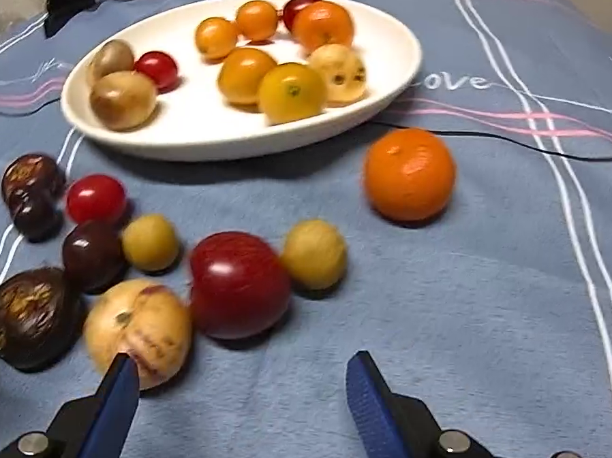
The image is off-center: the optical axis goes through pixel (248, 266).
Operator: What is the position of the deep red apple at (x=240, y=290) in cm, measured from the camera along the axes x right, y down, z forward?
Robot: (-0.1, 1.2, 14.2)
